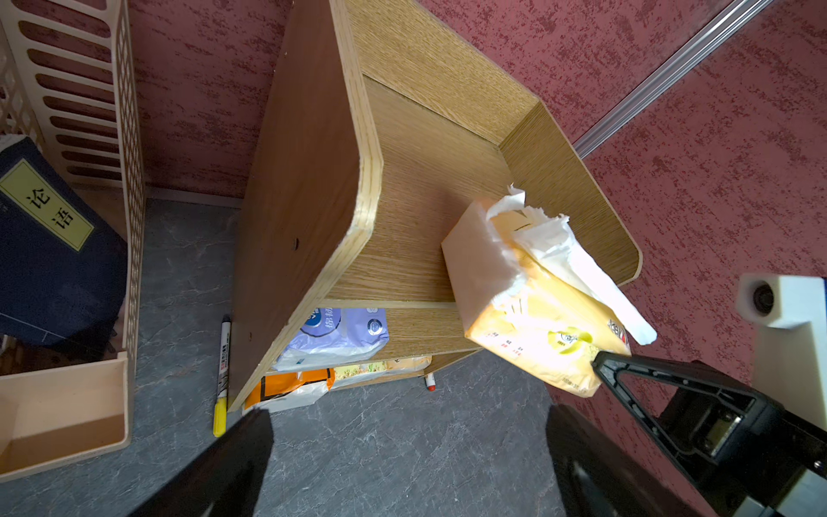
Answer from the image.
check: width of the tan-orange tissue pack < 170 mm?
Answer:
Yes.
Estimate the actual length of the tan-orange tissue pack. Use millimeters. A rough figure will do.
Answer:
158 mm.
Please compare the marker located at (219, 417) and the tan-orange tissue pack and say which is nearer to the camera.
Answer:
The tan-orange tissue pack.
